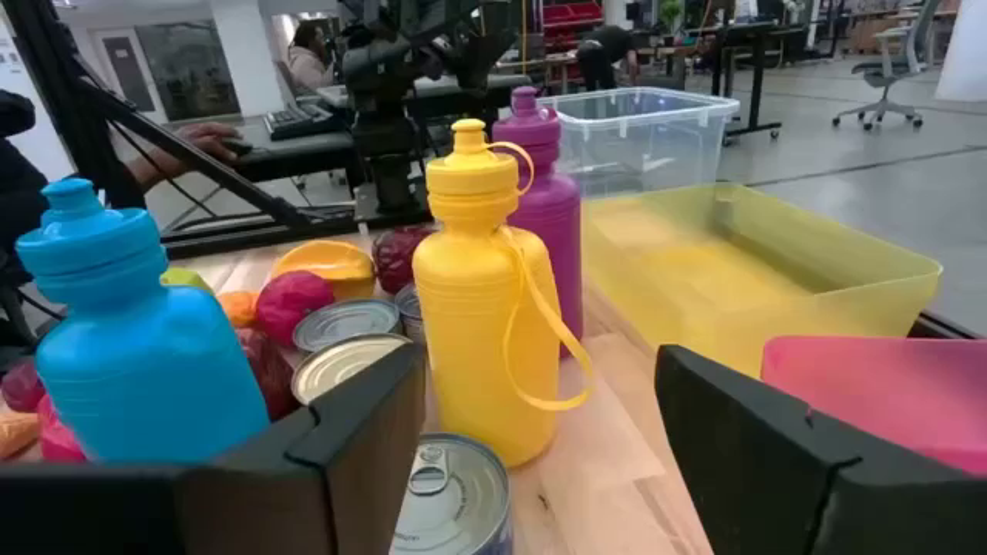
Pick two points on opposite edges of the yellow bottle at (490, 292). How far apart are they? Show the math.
Actual size ≈ 7.2 cm
Endpoints: (421, 312), (553, 276)
Size in pixels = √((553 − 421)² + (312 − 276)²) = 137 px
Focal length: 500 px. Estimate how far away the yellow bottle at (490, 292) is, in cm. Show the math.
Distance from the camera = focal length × actual size / size in pixels = 500 × 7.2 / 137 = 26.3 cm
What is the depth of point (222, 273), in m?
0.616
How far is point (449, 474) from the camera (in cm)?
25.7
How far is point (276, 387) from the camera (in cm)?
34.0
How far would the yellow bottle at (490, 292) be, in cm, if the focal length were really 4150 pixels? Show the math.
Distance from the camera = focal length × actual size / size in pixels = 4150 × 7.2 / 137 = 218.1 cm
